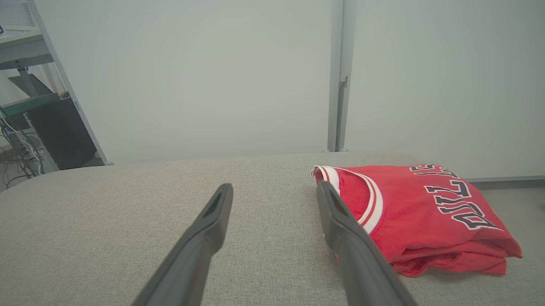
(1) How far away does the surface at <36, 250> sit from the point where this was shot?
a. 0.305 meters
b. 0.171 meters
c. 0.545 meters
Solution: a
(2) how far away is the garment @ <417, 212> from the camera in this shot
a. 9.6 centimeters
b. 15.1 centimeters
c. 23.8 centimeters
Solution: c
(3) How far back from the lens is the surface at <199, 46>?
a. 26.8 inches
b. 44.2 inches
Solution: a
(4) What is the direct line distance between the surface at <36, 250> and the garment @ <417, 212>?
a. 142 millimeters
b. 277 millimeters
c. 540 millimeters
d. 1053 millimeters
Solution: c
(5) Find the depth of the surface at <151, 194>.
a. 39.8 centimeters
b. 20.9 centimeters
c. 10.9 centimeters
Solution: a
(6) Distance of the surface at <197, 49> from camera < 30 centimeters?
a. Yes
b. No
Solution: b
